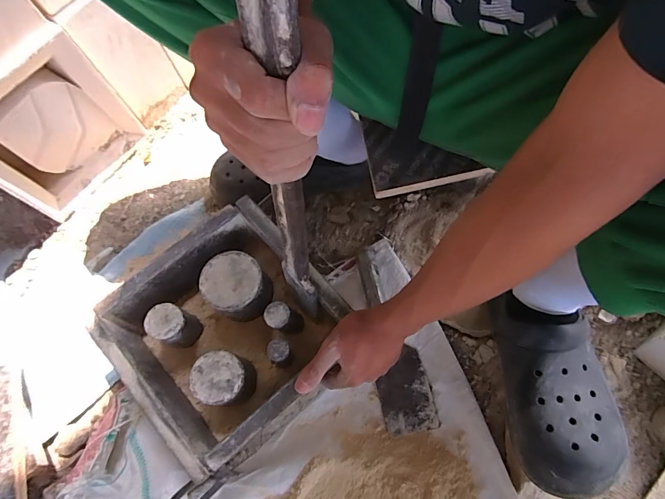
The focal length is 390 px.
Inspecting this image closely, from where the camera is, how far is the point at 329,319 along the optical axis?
502 mm

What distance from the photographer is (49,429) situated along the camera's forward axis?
1.728 ft

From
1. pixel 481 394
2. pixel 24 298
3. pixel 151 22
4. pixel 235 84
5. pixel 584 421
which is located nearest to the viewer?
pixel 235 84

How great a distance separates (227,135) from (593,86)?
199 mm

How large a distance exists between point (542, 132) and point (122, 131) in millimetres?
671

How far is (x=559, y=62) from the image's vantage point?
256mm

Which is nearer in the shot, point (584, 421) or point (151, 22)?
point (584, 421)

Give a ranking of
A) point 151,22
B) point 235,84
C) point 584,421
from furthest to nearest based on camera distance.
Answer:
point 151,22 → point 584,421 → point 235,84

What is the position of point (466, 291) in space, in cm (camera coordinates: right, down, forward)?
(9.7, 3.1, 26.6)

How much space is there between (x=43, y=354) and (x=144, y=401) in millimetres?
240

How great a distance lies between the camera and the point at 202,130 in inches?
28.97

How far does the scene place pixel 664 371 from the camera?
0.452 m

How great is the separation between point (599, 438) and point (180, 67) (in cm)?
79.2

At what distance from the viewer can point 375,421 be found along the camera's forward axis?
0.505 m

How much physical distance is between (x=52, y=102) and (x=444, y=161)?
1.784ft

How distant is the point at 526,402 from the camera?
0.366m

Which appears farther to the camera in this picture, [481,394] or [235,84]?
[481,394]

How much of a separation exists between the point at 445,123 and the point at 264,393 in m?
0.375

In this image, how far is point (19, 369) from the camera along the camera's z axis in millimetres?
544

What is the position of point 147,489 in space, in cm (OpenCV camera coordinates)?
(-22.8, 30.1, 49.1)

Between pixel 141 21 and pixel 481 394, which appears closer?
pixel 141 21

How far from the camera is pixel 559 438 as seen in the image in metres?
0.334

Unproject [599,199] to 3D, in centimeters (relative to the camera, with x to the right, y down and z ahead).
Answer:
(13.6, -2.5, 18.4)
